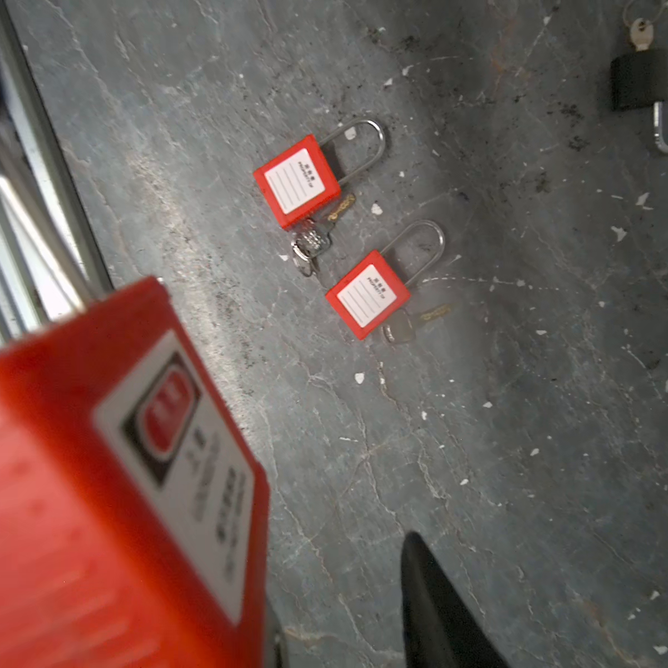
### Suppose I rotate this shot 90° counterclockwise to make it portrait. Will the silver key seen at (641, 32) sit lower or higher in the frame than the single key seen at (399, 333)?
Higher

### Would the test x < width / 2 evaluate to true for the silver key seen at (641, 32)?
No

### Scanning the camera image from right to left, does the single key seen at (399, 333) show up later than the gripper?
No

